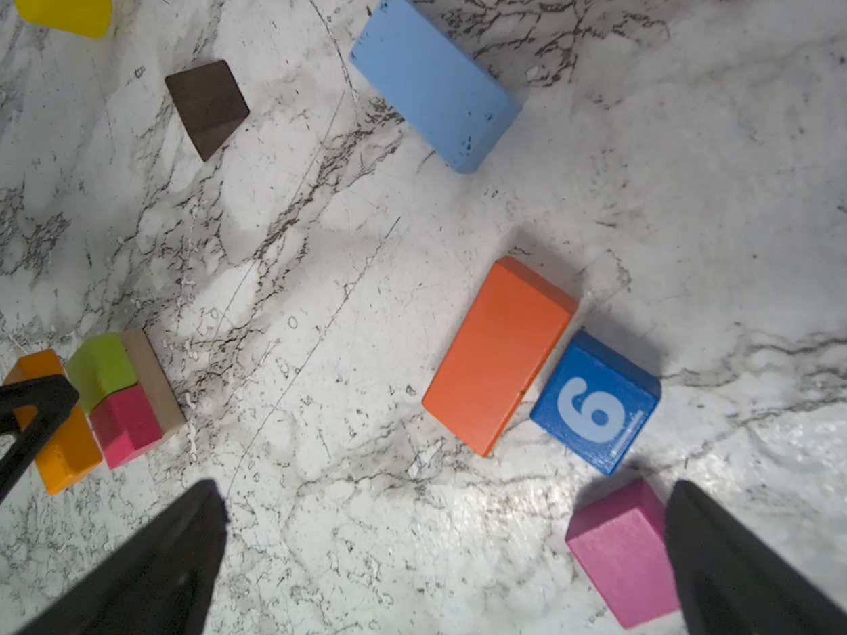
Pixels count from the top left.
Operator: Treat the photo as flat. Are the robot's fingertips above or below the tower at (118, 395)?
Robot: below
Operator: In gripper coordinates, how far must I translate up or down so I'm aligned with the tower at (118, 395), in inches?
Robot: down by 3.1
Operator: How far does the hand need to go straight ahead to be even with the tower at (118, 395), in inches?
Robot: 4.6
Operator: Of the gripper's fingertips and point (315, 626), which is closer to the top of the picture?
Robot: the gripper's fingertips
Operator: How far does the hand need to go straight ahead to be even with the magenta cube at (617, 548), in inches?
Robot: 1.0
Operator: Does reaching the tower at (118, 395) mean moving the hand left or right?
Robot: left
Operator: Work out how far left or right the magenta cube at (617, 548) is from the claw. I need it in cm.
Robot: right by 5.5
